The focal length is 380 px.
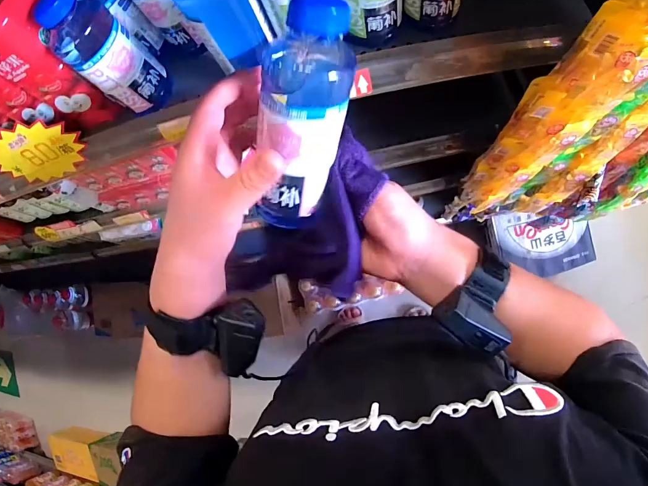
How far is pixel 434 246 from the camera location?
0.991 feet

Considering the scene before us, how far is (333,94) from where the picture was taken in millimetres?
236

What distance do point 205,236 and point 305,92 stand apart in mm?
117

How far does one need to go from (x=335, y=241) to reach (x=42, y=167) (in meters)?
0.412

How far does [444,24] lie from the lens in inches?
12.98

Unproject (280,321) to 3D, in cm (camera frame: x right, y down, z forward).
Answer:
(-12.9, 23.6, 110.3)

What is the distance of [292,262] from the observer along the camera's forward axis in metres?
0.338

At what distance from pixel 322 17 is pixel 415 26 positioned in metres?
0.181

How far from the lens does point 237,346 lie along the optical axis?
29.1 cm

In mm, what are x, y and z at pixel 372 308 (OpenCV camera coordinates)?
(176, 240, 1359)

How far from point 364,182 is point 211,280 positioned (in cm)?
14.0

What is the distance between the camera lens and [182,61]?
0.386 meters

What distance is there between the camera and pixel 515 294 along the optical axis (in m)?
0.292

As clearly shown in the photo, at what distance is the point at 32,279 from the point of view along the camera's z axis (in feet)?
4.194

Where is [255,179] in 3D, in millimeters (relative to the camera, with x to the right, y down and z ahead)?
(-41, -38, 220)

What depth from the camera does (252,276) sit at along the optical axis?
37.8 centimetres
